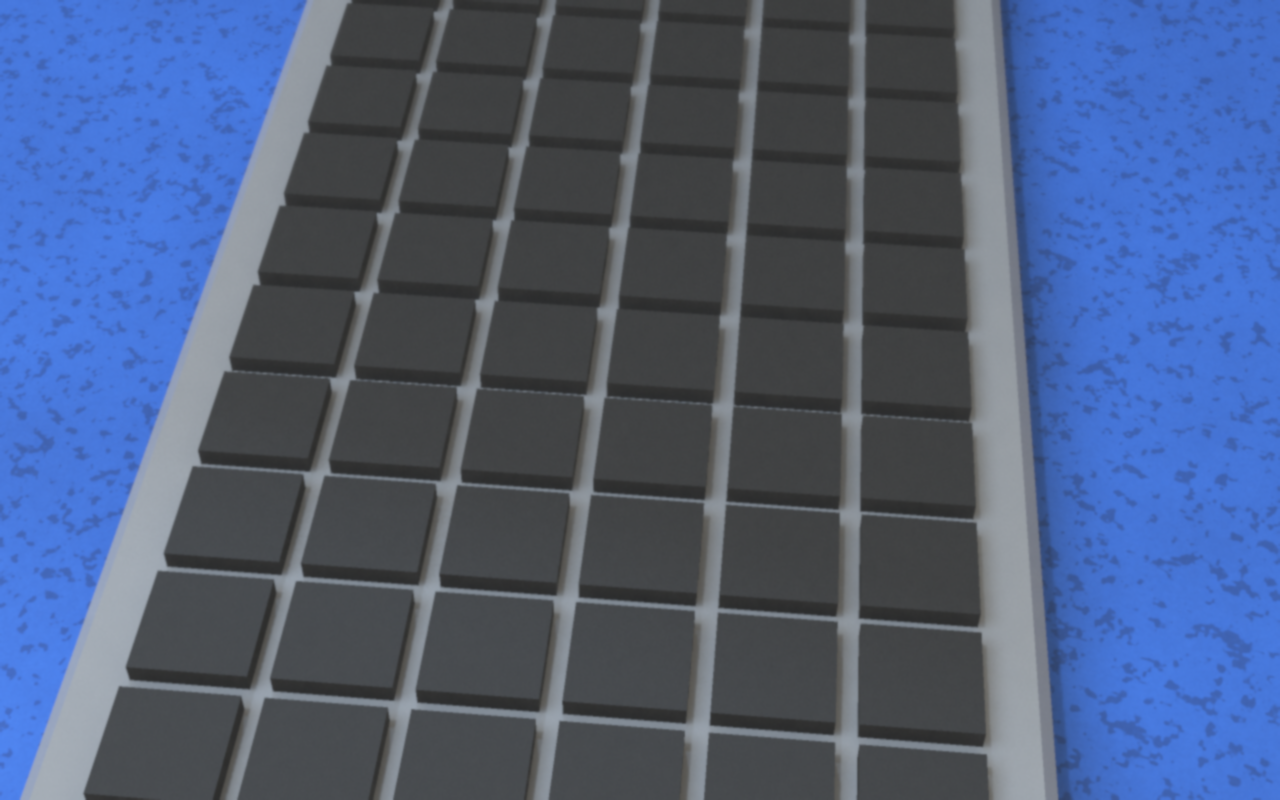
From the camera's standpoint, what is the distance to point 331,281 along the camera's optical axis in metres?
0.30

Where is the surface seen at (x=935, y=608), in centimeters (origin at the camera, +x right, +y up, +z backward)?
(4.0, -2.8, -25.5)

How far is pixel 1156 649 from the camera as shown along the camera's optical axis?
271mm

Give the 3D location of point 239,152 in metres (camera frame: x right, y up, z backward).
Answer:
(-0.073, 0.045, -0.346)

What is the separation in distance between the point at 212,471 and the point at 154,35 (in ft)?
0.44

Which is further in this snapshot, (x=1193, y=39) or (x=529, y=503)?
(x=1193, y=39)

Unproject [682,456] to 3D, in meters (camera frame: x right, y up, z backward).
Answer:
(0.006, -0.008, -0.273)

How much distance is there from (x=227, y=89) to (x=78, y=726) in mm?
153

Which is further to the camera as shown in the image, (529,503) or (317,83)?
(317,83)

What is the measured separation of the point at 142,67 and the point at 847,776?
20.5 cm

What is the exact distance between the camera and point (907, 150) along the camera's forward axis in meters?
0.32

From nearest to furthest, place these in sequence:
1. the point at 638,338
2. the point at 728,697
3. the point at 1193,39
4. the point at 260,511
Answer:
the point at 728,697 < the point at 260,511 < the point at 638,338 < the point at 1193,39

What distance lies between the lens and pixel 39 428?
299 mm

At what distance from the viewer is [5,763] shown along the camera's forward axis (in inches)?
10.11

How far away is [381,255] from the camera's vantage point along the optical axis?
1.006 feet

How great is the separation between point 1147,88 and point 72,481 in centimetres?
20.9

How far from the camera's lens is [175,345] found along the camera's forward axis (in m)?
0.31

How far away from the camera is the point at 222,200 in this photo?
0.34 meters

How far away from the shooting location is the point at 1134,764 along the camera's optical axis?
258 mm

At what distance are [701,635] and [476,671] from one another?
0.03 m

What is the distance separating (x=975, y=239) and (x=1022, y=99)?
0.06 metres

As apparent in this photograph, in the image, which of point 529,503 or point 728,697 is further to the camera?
point 529,503

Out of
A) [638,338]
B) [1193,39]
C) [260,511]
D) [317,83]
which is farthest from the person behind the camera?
[1193,39]
